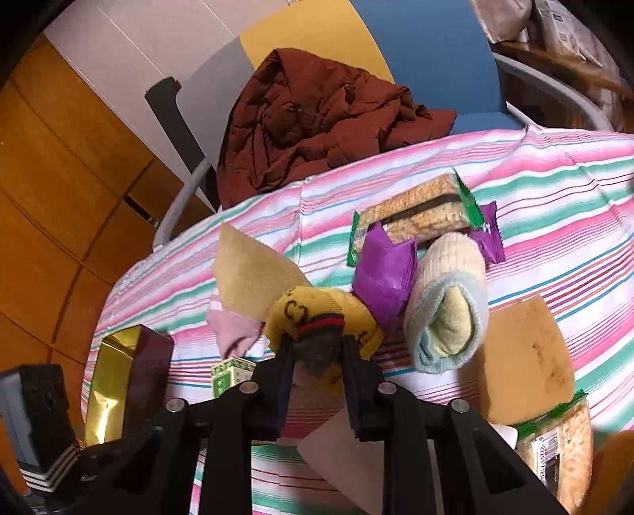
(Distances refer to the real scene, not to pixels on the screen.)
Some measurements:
Prompt: What's the as-the-crow-flies distance from the point at column 446, row 216 to the point at column 217, row 222?
Response: 0.35 metres.

Prompt: How far does the point at column 217, row 222 lie from the point of view of this shot?
Response: 0.38 metres.

Prompt: From this vantage point, how far off is the point at column 446, row 216?
Response: 0.14 metres.

